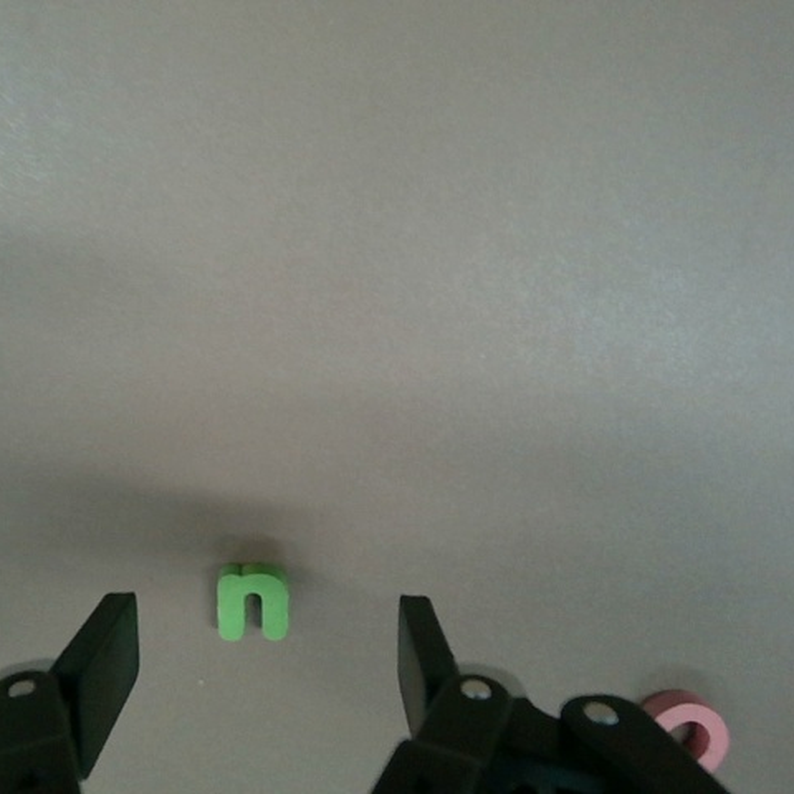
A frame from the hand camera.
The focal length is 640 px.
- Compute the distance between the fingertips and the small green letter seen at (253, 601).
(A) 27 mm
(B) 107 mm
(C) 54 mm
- (C) 54 mm
